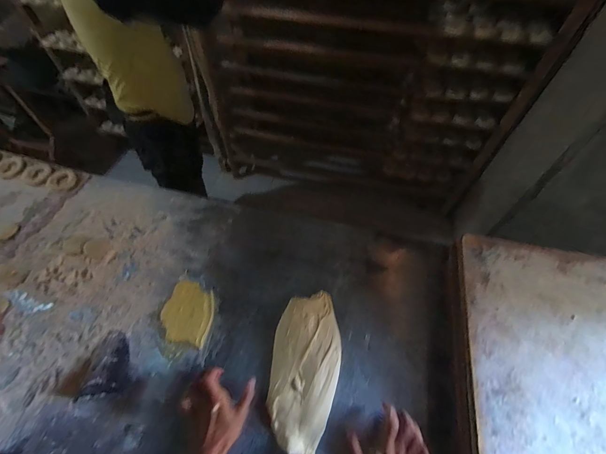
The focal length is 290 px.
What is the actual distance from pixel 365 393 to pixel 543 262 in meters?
0.474

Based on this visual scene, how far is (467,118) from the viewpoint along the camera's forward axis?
1.403 metres

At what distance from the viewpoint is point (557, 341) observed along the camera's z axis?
0.538 meters

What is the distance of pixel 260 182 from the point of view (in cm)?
214.1

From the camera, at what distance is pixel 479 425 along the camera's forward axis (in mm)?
465

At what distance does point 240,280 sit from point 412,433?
0.455 meters

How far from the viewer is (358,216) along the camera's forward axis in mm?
2029

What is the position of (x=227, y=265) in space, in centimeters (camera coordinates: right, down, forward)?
(-18.7, 9.5, 71.8)

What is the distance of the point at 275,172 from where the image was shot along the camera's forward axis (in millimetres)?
2124

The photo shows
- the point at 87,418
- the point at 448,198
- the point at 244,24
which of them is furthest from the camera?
the point at 448,198

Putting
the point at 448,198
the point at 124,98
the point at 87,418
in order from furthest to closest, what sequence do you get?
1. the point at 448,198
2. the point at 124,98
3. the point at 87,418

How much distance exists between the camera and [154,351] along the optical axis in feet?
1.978

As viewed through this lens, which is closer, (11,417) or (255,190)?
(11,417)

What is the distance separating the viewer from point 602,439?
1.497 ft

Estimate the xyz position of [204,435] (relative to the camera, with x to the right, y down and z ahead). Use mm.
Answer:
(-165, 349, 484)

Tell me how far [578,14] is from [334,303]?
52.52 inches

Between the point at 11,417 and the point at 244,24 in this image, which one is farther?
the point at 244,24

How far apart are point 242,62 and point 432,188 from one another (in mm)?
1290

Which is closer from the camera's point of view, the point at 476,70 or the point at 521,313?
the point at 521,313

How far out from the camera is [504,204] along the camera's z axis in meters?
1.376

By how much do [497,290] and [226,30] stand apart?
152.0 cm

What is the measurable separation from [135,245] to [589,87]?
1.541 m

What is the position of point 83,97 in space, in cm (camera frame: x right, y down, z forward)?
(-137.6, -81.4, 181.9)
